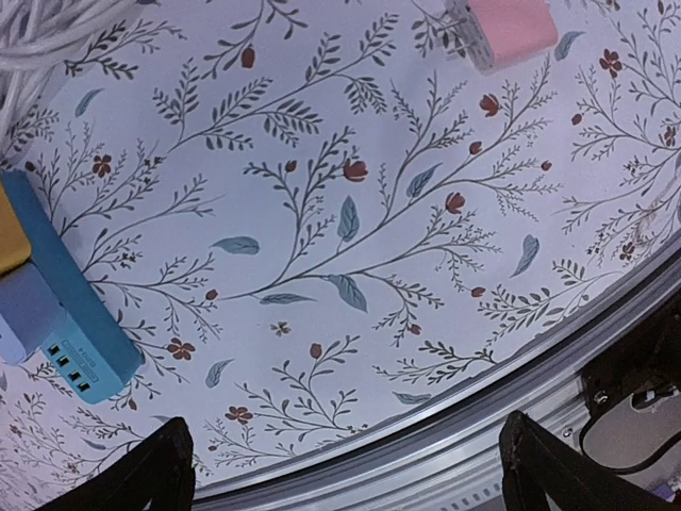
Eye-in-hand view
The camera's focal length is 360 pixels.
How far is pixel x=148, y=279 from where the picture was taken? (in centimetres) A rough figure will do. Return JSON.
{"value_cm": 20}
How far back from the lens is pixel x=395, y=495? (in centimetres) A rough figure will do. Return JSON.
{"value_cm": 27}
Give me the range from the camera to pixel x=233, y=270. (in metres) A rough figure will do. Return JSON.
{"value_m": 0.20}
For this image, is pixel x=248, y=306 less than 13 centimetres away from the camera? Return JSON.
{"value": false}
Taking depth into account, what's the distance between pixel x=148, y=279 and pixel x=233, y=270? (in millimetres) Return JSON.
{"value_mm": 55}
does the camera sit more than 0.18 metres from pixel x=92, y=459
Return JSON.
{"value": true}
